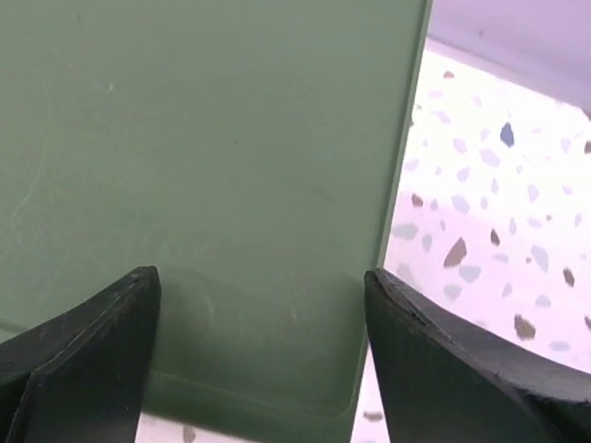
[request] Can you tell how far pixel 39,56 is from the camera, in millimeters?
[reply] Approximately 164 millimeters.
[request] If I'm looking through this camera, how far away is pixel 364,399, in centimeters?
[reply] Approximately 37 centimeters.
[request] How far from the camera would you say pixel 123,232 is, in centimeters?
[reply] Approximately 15 centimeters.
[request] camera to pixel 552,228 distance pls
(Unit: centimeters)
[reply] Approximately 43 centimeters.
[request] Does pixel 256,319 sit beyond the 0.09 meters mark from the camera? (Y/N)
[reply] Y.
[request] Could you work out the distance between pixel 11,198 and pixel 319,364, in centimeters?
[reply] Approximately 10 centimeters.
